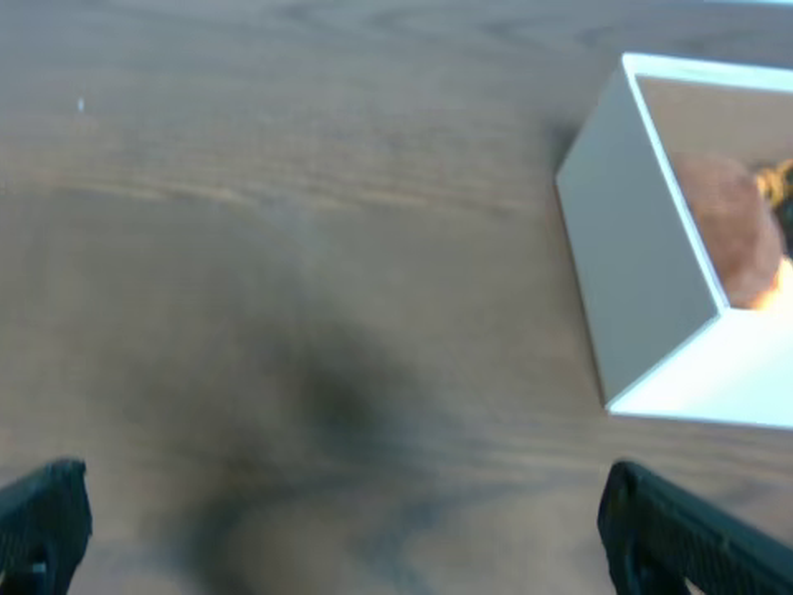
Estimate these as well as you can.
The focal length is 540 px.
### Which way should the end effector shift to line up with the brown furry toy at (736, 222), left or right?
right

### How far must you still advance to be level with the brown furry toy at (736, 222) in cm? Number only.
19.3

